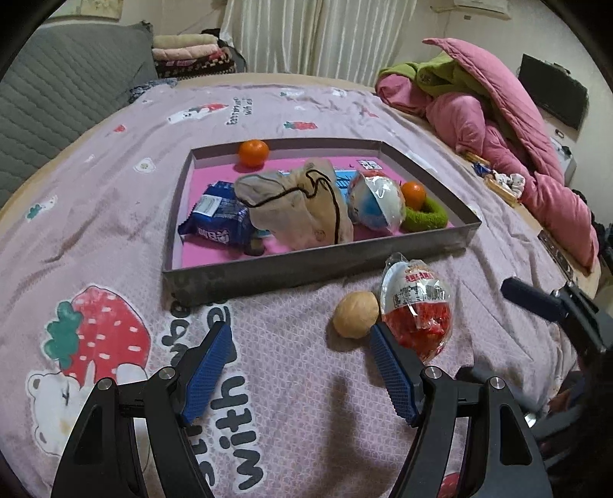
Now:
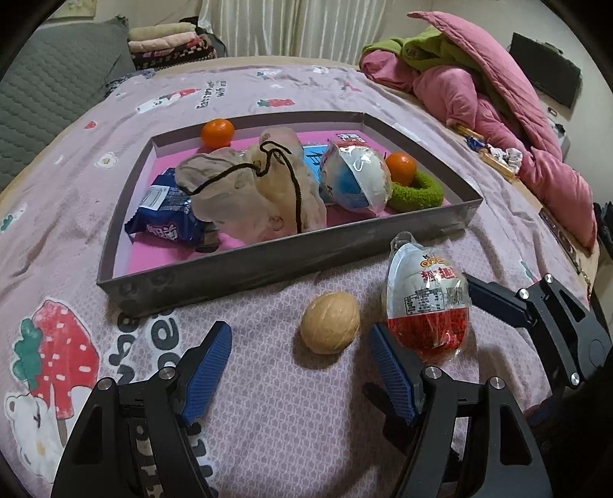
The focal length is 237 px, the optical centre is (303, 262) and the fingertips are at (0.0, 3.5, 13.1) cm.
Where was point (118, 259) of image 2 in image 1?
[174, 254]
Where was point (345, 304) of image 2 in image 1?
[370, 299]
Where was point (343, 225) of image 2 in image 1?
[366, 240]
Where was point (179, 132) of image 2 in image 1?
[217, 148]
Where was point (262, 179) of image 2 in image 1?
[310, 200]
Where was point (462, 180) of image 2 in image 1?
[465, 206]
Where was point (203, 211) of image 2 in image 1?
[259, 221]
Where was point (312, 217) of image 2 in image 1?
[345, 232]
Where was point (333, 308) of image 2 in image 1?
[361, 301]
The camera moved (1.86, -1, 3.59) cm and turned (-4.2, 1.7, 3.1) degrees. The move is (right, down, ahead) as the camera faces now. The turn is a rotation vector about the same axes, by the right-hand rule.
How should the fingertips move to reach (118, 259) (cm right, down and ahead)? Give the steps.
In image 1: (174, 254)
Lens distortion: too large to triangulate
Depth by eye ≈ 11.9 cm
Right of the camera ≈ -12.0 cm
Down from the camera ≈ -0.2 cm
From the fingertips = (right, down, depth) - fingertips = (-12.0, -0.2, 11.9) - (0.0, 3.5, 13.1) = (-12.0, -3.7, -1.2) cm
Is that point where the fingertips would close? no
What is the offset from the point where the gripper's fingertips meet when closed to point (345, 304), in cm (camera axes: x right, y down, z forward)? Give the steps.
In image 1: (370, 299)
Lens distortion: small
Without the rotation = (370, 299) rotated by (4.2, -1.7, -3.1) degrees = (363, 278)
Shift in y = 278 - 304 = -26 px
Pixels from centre = 278 - 262 = 16 px
Depth = (focal length · move down - pixels from centre · move ahead) / shift = (237 · (-1) - 16 · 3.59) / (-26) = (-237 - 57.44) / (-26) = -294.44 / (-26) = 11.3 cm
Right of the camera = (x - centre x) · depth / focal length = (345 - 303) · 11.3 / 237 = 2.0 cm
Down from the camera = (y - centre y) · depth / focal length = (304 - 262) · 11.3 / 237 = 2.0 cm
From the fingertips = (right, down, depth) - fingertips = (2.0, 2.0, 11.3) - (0.0, 3.5, 13.1) = (2.0, -1.5, -1.8) cm
Is that point where the fingertips would close? no
